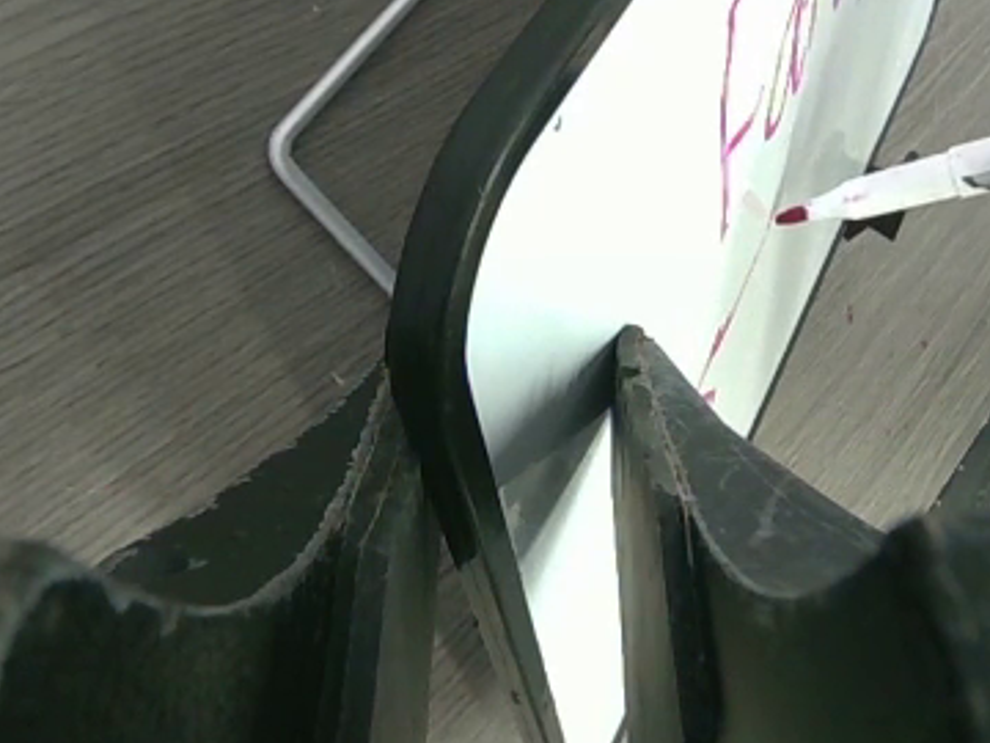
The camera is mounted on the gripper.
Relative to the gripper, the whiteboard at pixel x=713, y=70 is on the right.
Counting only the direction the gripper points, the whiteboard is ahead of the jaw tips by 2.8 centimeters.
